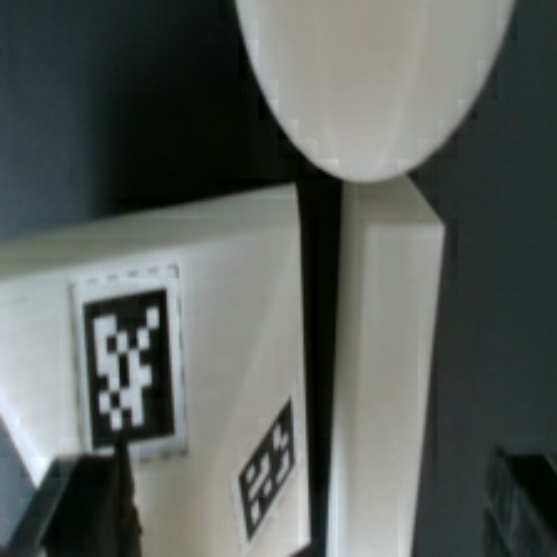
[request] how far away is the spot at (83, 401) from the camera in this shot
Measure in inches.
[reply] 3.5in
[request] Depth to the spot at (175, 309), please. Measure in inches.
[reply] 3.9in
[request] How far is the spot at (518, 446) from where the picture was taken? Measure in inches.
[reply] 6.3in
